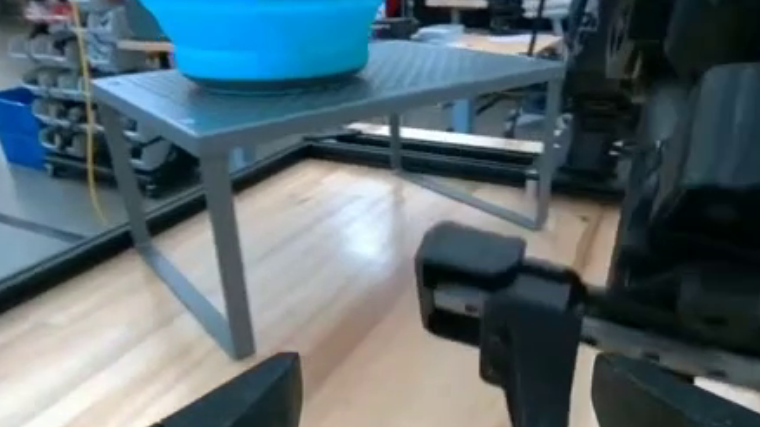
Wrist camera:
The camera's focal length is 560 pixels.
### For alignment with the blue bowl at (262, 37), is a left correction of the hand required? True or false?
True.

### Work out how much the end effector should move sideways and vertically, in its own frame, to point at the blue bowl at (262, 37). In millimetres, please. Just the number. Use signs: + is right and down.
-97, -81

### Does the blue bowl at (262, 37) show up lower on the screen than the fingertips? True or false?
False.

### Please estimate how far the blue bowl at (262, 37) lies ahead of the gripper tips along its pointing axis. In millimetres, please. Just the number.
284

